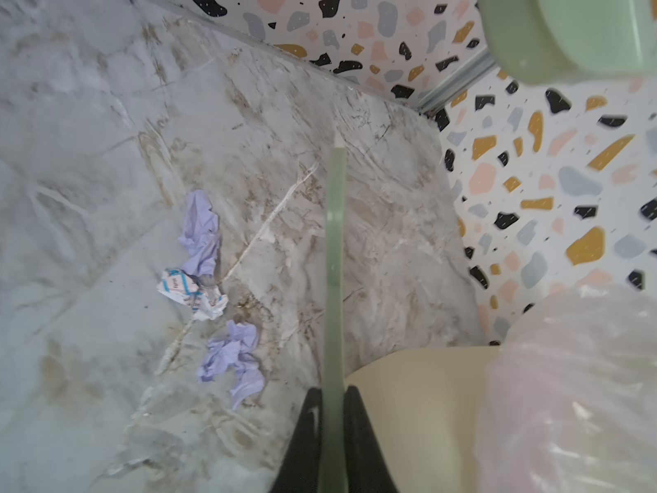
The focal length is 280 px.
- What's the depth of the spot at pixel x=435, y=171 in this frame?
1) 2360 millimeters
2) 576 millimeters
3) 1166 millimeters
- 2)
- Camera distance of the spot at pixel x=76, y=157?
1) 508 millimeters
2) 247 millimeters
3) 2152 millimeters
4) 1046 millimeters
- 2)
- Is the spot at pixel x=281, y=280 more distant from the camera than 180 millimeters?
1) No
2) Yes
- 2)
